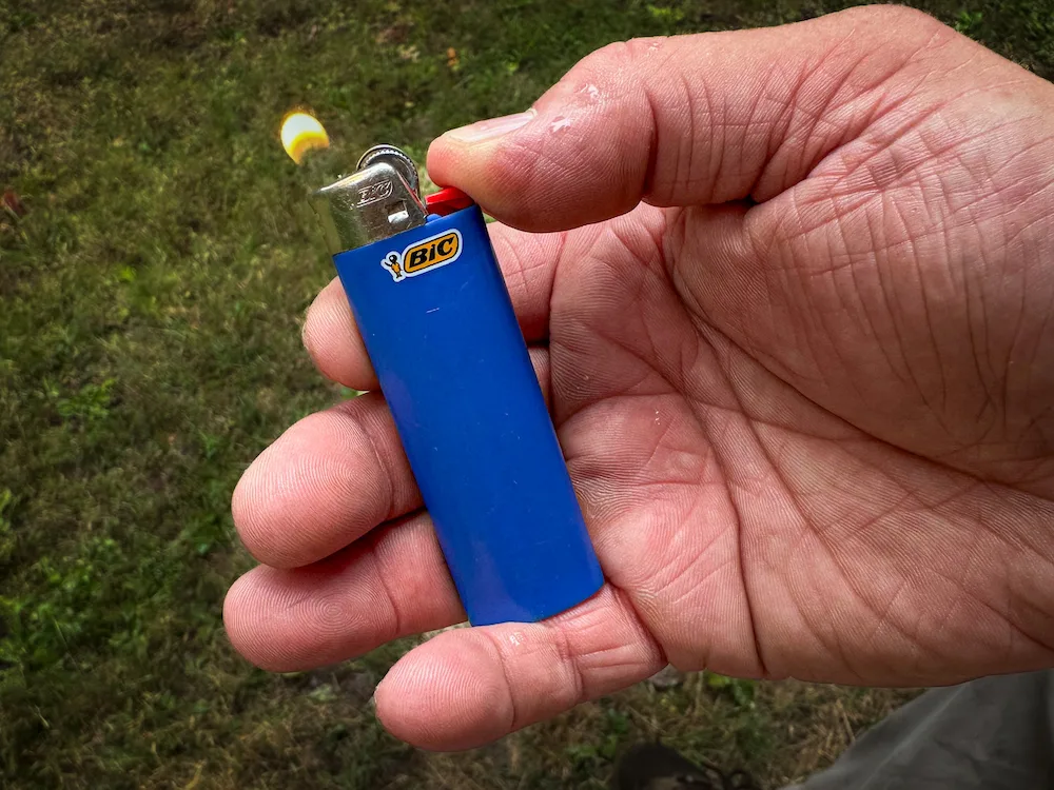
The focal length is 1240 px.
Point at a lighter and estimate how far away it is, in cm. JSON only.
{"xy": [461, 390], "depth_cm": 19.2}
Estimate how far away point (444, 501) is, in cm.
19.8
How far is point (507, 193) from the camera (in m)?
0.187
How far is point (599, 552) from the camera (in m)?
0.210
